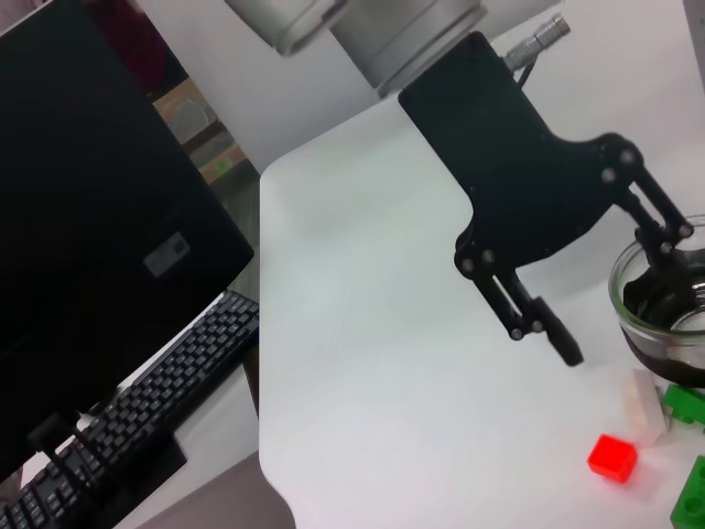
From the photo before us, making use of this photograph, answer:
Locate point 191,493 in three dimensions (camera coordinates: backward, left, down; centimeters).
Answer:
(-72.5, 18.1, 24.2)

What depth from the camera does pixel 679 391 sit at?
304mm

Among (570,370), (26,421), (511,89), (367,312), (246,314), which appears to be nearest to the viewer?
(511,89)

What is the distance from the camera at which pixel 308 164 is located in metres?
0.67

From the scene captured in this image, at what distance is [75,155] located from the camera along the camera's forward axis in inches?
24.87

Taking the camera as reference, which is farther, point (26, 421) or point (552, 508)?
point (26, 421)

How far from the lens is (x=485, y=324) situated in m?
0.40

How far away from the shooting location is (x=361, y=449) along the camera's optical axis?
1.266ft

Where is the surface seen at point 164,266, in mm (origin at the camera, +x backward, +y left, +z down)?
(-740, 215, -2)

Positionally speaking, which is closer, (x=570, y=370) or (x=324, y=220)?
(x=570, y=370)

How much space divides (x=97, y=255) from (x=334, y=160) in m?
0.26

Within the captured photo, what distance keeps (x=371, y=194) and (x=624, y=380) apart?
29.3 cm

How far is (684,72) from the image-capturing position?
1.565ft

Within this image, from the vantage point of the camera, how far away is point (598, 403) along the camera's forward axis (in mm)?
332

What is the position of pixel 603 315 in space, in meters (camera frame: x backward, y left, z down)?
(-0.367, -0.133, 0.026)

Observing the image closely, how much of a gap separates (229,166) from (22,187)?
182.7 cm

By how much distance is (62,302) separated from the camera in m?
0.68

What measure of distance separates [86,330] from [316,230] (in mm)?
304

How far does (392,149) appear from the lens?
1.991ft

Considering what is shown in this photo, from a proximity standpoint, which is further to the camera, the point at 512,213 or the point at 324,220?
the point at 324,220

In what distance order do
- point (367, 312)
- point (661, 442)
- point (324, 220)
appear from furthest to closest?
point (324, 220)
point (367, 312)
point (661, 442)

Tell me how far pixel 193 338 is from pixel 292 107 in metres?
0.34

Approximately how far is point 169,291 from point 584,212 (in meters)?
0.57
